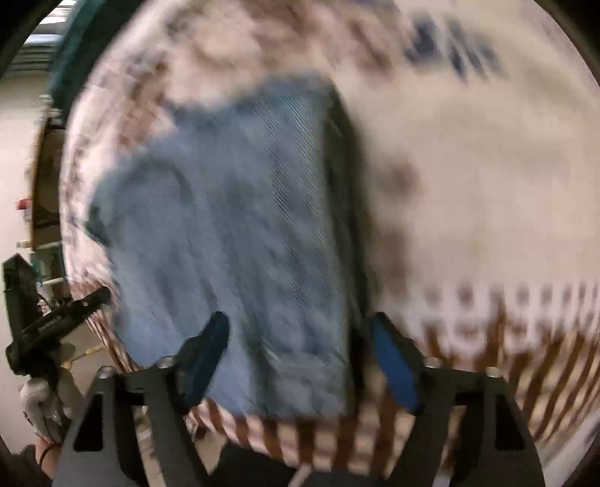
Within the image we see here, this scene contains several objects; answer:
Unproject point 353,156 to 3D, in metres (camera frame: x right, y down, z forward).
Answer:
(0.032, -0.058, 0.127)

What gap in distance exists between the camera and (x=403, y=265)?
0.129 m

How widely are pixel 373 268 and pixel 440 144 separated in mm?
88

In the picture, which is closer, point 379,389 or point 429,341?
point 429,341

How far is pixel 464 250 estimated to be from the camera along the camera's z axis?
0.364ft

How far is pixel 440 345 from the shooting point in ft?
0.422

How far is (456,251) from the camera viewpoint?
0.371ft

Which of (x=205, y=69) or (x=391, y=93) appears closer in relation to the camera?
(x=391, y=93)

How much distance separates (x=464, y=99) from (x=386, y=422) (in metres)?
0.260

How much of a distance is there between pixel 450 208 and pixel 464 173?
23mm

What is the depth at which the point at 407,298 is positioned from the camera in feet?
0.429

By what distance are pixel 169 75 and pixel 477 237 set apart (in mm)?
313

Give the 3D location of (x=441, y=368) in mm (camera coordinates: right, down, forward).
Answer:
(50, 42, 63)

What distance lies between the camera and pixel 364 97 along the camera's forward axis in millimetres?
114

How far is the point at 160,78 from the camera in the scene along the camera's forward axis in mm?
166

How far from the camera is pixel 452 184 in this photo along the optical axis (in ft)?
0.351

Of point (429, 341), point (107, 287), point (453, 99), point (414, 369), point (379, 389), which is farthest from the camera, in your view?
point (107, 287)

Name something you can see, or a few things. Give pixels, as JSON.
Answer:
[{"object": "dark teal garment", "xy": [74, 48]}, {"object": "pants", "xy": [240, 233]}]
